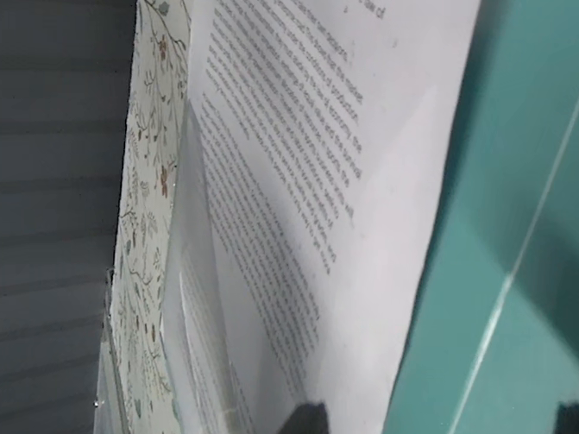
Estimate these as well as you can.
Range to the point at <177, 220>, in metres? About 0.357 metres
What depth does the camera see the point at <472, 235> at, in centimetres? About 11.6 centimetres
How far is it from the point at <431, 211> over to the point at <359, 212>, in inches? About 1.3 inches
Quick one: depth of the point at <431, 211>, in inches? About 5.0 inches
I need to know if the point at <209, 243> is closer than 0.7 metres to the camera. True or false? True
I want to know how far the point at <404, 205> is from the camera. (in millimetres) About 137 millimetres
